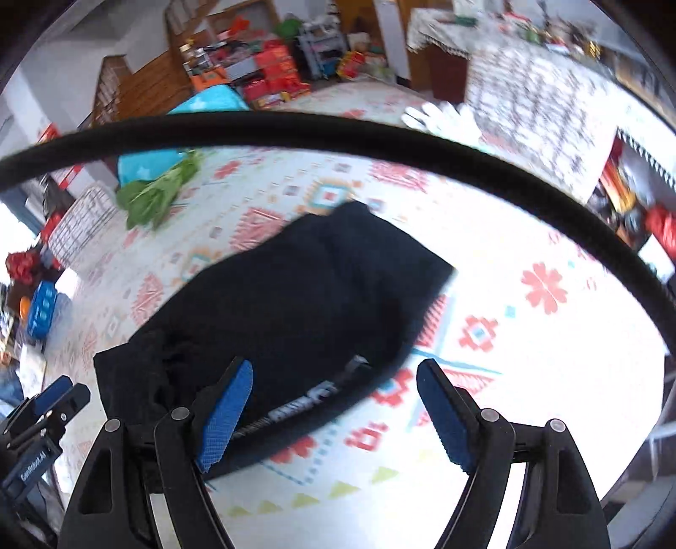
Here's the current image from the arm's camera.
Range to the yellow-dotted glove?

I don't see the yellow-dotted glove anywhere in the frame.

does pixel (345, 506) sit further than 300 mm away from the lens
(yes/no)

No

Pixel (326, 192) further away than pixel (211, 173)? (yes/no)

No

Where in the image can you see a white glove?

(444, 116)

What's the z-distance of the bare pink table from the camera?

I don't see the bare pink table anywhere in the frame.

